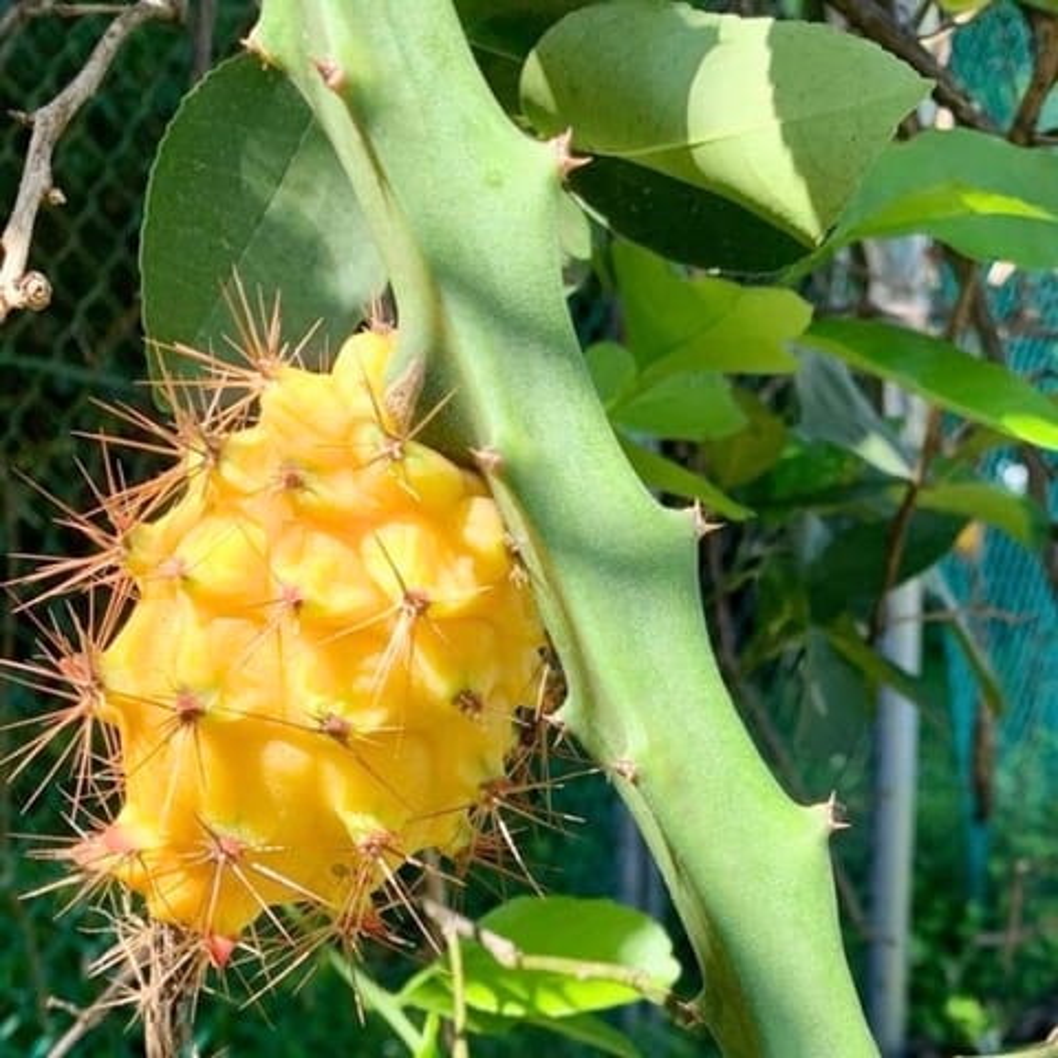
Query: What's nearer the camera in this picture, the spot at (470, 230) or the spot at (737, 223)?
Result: The spot at (470, 230)
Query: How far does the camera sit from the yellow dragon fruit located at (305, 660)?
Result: 18.6 inches
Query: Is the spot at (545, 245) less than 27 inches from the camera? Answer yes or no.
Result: Yes
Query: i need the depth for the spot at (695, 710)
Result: 18.0 inches
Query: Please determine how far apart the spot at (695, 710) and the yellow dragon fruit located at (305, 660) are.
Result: 2.4 inches
